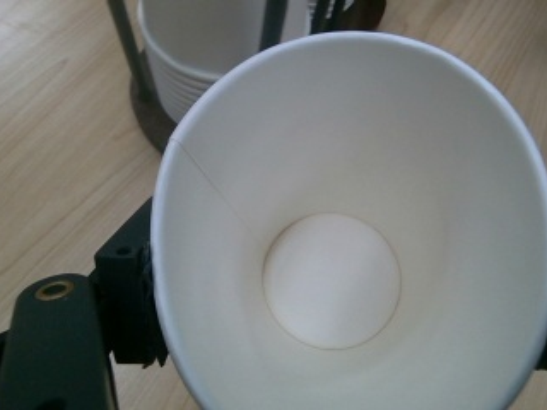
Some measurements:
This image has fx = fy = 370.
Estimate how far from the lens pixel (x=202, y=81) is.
Around 156 mm.
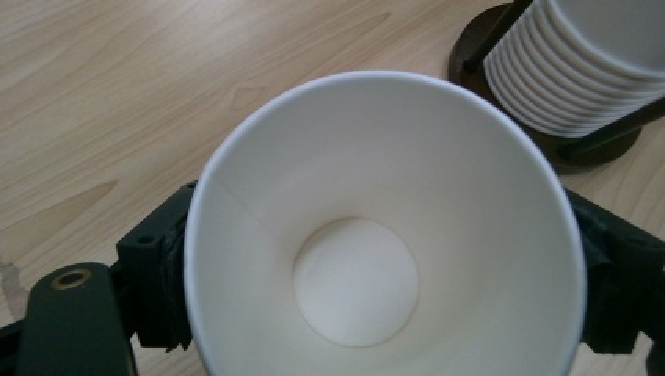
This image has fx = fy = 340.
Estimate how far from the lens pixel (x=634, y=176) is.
Around 182 mm.
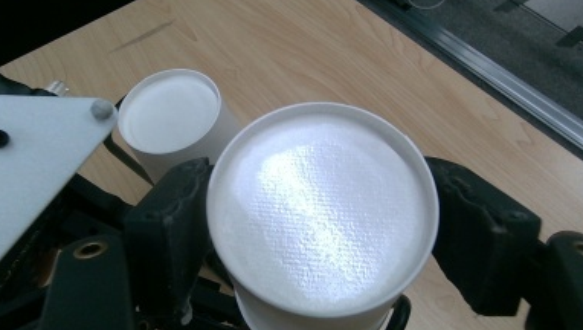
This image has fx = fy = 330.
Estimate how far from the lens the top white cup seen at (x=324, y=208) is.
Around 80 mm.
